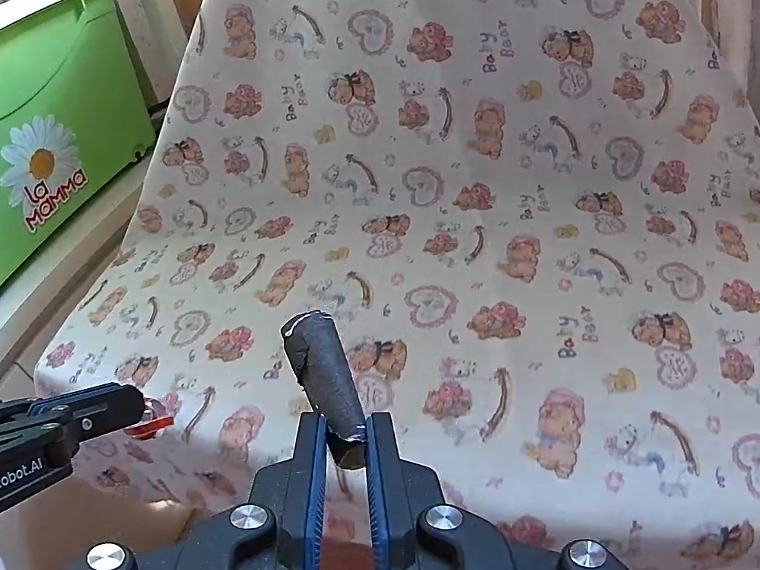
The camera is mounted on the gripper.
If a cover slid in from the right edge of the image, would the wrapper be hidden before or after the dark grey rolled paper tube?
After.

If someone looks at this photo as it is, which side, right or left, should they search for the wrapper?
Left.

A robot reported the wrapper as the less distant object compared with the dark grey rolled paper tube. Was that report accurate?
No.

